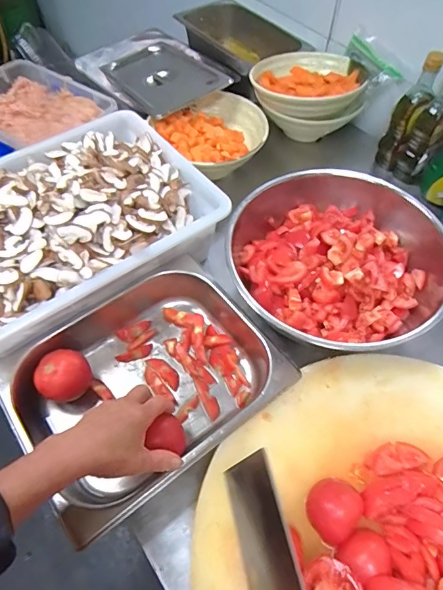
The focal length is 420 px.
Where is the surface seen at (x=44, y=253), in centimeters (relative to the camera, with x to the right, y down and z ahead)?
(-23.7, -5.6, 56.8)

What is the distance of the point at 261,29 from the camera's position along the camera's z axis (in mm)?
1037

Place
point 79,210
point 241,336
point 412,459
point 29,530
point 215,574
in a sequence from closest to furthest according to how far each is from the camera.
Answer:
point 215,574
point 412,459
point 79,210
point 241,336
point 29,530

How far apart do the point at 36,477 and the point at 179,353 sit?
27.3 centimetres

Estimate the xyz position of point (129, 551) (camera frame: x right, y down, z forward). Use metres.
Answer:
(-0.245, 0.687, 1.134)

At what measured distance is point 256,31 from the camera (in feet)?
3.444

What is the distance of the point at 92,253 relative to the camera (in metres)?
0.587

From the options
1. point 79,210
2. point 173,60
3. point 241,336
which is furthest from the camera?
point 173,60

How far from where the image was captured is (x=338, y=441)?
502 mm

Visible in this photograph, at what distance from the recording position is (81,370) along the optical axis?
1.862 ft

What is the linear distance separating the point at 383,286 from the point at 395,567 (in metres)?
0.337

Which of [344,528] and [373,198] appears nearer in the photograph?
[344,528]

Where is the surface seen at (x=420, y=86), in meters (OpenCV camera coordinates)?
(0.347, -0.363, 0.737)

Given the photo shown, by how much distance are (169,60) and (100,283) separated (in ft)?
2.108

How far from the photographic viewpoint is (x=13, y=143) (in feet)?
2.640

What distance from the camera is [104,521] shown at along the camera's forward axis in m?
0.453

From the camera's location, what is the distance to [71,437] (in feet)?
1.385

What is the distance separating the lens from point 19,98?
0.935 m

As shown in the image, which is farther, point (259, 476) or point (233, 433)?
point (233, 433)

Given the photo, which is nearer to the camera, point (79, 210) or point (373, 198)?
point (79, 210)

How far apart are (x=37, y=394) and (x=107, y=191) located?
300 millimetres

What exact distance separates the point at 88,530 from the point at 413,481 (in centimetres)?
35.2

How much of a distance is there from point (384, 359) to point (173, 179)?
0.422 meters
